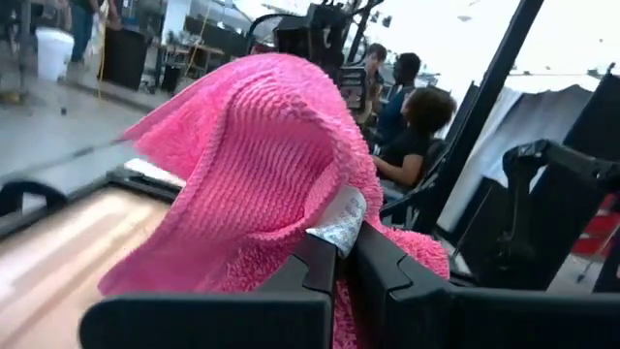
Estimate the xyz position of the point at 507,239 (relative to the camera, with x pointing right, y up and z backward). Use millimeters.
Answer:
(506, -162, -806)

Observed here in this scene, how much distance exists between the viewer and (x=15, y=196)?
21.88 inches

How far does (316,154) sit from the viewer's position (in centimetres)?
11.0

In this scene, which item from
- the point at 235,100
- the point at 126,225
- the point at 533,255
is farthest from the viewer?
the point at 533,255

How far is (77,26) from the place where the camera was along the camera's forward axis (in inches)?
178.31

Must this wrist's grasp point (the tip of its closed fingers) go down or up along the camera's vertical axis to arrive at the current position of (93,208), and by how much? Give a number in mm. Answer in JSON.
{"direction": "down", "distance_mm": 45}

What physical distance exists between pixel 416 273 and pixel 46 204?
71.6 cm

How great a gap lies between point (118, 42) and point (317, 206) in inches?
232.93

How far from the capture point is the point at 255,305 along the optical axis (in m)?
0.035

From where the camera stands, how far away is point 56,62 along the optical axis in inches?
167.12

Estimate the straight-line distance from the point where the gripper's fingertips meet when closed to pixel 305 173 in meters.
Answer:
0.024

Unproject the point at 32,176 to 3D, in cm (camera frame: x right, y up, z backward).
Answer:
(-198.5, 0.2, -220.1)

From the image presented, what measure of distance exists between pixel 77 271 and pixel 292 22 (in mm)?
483

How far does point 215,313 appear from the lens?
0.034 meters

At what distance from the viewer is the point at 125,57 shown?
15.942 feet

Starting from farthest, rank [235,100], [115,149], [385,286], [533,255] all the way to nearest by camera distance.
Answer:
[115,149] → [533,255] → [235,100] → [385,286]

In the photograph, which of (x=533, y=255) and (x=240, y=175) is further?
(x=533, y=255)

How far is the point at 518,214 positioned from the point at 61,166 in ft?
9.893

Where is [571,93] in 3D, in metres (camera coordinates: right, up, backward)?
(2.060, 0.665, -2.464)

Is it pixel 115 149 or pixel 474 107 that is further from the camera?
pixel 115 149

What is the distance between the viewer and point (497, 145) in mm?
3495

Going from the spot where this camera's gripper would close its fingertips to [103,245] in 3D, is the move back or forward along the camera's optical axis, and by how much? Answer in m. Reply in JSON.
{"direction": "forward", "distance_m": 0.437}

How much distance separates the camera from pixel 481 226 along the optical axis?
3.094 metres

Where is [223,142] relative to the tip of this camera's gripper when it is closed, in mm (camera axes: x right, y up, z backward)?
(-45, 32, -13)

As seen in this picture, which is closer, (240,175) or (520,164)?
(240,175)

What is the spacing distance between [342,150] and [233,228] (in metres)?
0.051

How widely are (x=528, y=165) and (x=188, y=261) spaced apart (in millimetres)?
958
